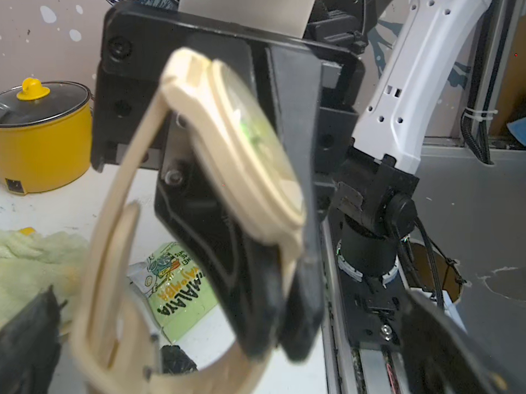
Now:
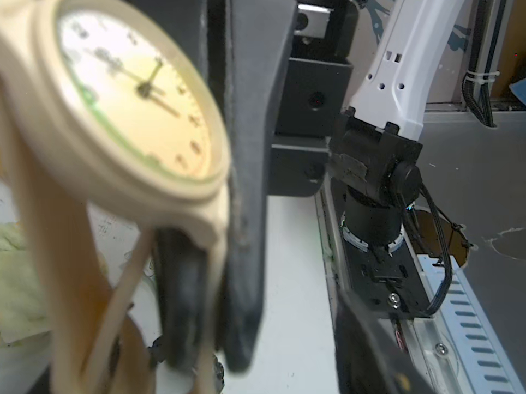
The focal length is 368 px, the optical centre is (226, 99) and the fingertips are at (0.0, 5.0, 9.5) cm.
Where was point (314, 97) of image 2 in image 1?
[325, 138]
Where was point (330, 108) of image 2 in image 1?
[337, 147]
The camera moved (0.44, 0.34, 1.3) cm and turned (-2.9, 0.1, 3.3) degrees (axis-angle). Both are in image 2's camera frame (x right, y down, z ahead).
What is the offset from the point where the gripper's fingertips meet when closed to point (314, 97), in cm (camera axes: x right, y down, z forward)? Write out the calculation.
In image 1: (325, 138)
Lens distortion: small, but non-square pixels can throw off triangulation
Depth by eye: about 13.3 cm
Right of the camera = (x - centre x) * depth / focal length = (314 - 226) * 13.3 / 368 = 3.2 cm
Down from the camera = (y - centre y) * depth / focal length = (97 - 99) * 13.3 / 368 = -0.1 cm
Offset = (right, down, depth) - fingertips = (3.2, -0.1, 13.3) - (0.0, 5.0, 9.5) = (3.2, -5.1, 3.8) cm
Would the fingertips close on that exact spot? no
